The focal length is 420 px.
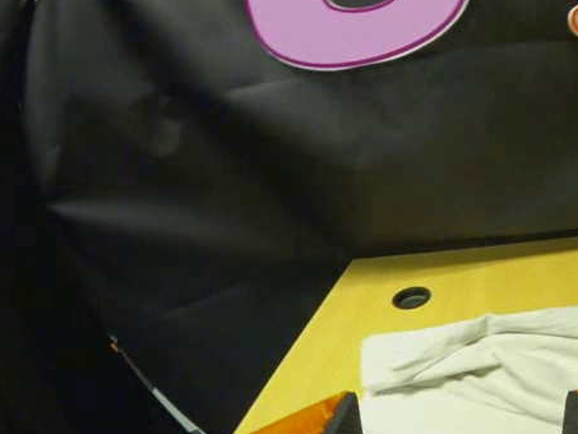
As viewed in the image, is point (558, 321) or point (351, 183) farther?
point (351, 183)

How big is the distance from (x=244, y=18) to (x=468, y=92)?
283mm

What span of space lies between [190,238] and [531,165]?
489 mm

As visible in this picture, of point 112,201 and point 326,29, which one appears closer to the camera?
point 326,29

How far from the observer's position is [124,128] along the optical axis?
0.529 m

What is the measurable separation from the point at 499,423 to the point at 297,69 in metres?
0.462

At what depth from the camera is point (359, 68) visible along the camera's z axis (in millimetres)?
429

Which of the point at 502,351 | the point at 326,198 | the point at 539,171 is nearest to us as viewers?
the point at 502,351

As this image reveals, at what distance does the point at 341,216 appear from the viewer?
1.897ft

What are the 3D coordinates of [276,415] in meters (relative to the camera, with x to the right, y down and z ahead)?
(-0.032, 0.226, 0.382)

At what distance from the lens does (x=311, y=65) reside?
44.2 cm

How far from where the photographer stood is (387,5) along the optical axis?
37.1cm

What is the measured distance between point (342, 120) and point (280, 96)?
0.085 metres

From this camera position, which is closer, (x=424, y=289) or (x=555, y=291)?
(x=555, y=291)

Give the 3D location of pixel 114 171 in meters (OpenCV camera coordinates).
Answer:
(-0.260, -0.070, 0.550)

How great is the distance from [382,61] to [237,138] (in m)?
0.219

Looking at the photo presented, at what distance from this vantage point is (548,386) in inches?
10.73

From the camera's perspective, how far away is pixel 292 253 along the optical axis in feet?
2.051

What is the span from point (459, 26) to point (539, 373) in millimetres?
405

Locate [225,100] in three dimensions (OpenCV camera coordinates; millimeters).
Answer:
(-92, -164, 507)

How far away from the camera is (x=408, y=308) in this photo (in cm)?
49.1

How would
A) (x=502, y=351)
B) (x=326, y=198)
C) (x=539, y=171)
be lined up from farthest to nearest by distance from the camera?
(x=326, y=198) → (x=539, y=171) → (x=502, y=351)

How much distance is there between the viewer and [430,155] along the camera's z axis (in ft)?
1.519
